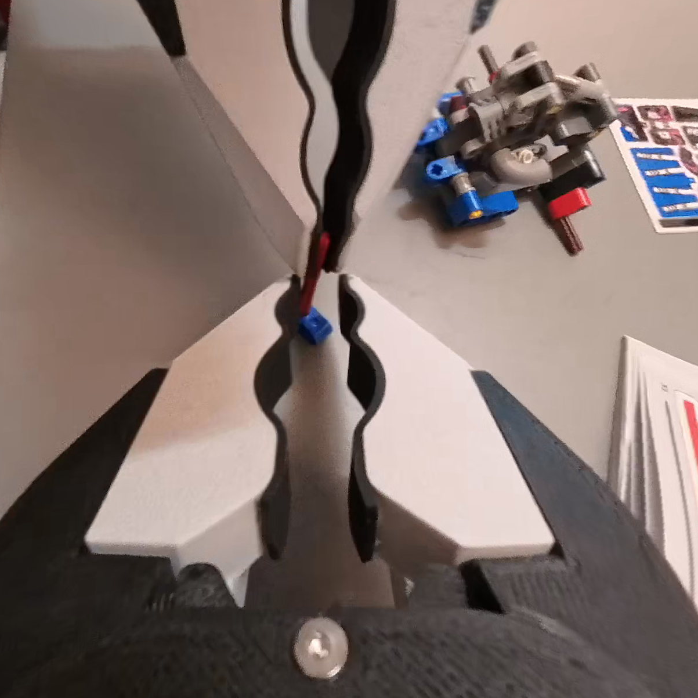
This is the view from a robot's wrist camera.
Prompt: The surface at (626, 286): how much farther than the surface at (30, 372)?
Response: roughly 57 mm

Prompt: Which object lies further away from the lens, the surface at (66, 374) or the surface at (599, 350)?
Response: the surface at (599, 350)

Prompt: the surface at (624, 254) vs the surface at (563, 498), which is further away
Response: the surface at (624, 254)

Prompt: Report the depth value at the surface at (458, 350).
Response: roughly 177 mm

